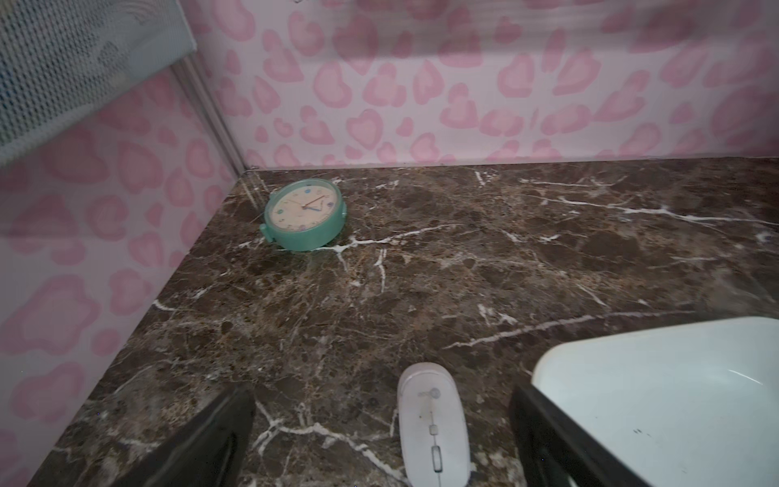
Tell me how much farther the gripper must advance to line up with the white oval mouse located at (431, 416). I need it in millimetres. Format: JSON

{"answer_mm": 85}

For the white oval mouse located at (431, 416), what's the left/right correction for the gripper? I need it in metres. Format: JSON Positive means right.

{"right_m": 0.044}

